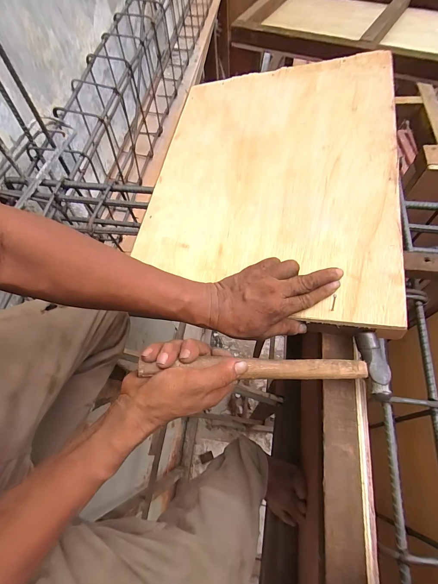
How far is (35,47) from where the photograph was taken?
722 mm

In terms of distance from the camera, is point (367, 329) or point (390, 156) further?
point (390, 156)

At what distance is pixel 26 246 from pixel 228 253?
0.849ft

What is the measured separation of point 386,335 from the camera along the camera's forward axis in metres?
0.354

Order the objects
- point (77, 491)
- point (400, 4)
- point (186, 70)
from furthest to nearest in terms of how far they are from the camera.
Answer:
point (186, 70) → point (400, 4) → point (77, 491)

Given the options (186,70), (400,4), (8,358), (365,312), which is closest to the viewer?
(365,312)

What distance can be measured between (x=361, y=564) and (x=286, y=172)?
51.2cm

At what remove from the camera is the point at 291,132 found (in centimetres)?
49.5

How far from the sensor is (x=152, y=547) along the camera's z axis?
0.329 metres

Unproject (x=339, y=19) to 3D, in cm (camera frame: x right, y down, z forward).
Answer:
(36.6, -82.5, 83.9)

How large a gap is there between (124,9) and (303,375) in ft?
5.024

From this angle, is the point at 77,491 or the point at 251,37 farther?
the point at 251,37

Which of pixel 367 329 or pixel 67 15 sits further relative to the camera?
pixel 67 15

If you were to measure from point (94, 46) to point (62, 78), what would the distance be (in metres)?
0.251

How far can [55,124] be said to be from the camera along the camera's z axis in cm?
71.0

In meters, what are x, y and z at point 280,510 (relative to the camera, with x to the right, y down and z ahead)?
(0.130, 0.464, 0.589)

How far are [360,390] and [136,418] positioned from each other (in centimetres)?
27.3

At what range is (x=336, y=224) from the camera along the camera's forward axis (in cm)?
39.4

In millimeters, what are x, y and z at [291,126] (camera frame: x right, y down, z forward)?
(131, -301, 503)

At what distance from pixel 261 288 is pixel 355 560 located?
0.297 metres

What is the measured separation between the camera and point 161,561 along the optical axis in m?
0.312

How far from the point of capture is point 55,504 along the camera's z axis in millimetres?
239

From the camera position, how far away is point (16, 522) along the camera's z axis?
229mm
